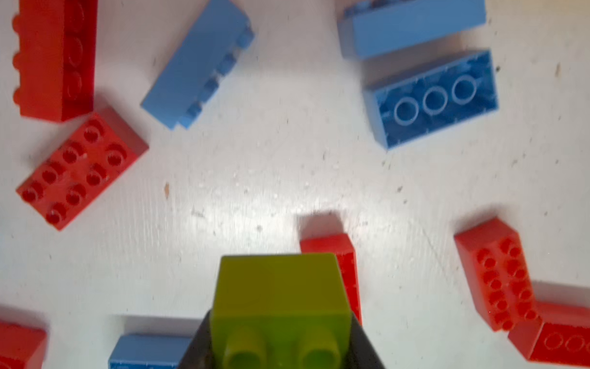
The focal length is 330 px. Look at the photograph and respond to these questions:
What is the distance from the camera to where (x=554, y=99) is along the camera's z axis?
205 millimetres

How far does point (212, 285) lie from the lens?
0.742ft

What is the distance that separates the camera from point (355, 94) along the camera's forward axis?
0.625 feet

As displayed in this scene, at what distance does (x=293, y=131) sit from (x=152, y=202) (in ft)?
0.319

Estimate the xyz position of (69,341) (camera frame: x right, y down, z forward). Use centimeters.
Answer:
(-15.7, 10.0, 23.1)

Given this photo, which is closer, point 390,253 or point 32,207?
point 32,207

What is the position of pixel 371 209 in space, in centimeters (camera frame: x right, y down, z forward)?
(4.9, 1.4, 21.8)

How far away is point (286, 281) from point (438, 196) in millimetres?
166

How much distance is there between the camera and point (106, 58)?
0.557 feet

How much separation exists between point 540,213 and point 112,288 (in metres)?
0.292

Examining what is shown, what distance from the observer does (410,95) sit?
176 millimetres

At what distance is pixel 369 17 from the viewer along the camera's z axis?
0.147 meters

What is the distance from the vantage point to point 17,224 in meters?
0.198

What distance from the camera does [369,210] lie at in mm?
218

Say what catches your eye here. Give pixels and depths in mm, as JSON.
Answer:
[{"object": "short lime green brick", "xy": [280, 298], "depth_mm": 81}]

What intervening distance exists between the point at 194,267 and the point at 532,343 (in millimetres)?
231

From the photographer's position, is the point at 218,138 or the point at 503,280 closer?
the point at 218,138
